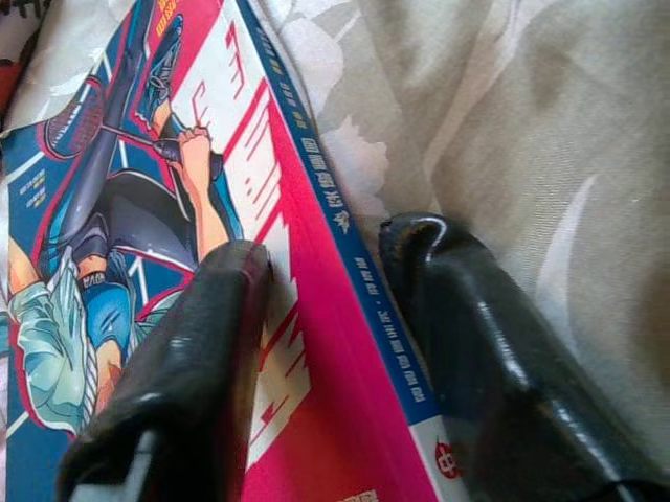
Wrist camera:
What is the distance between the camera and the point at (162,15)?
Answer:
~161 millimetres
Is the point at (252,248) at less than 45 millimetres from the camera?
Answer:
no
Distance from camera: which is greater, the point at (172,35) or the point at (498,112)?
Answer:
the point at (172,35)
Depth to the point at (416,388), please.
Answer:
~81 millimetres
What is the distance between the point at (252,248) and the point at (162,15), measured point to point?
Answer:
~123 millimetres
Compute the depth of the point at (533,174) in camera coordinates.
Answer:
~83 millimetres
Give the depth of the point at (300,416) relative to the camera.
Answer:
~94 millimetres
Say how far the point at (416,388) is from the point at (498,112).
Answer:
~59 millimetres
